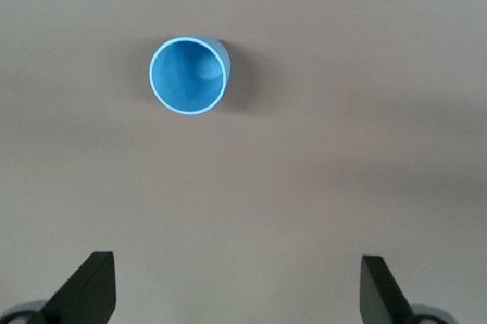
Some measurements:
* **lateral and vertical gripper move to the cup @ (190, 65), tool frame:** Left by 0.083 m; up by 0.073 m.
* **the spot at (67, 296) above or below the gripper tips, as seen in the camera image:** Below.
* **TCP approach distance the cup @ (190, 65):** 0.370 m.
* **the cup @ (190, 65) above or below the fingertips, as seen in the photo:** Above.
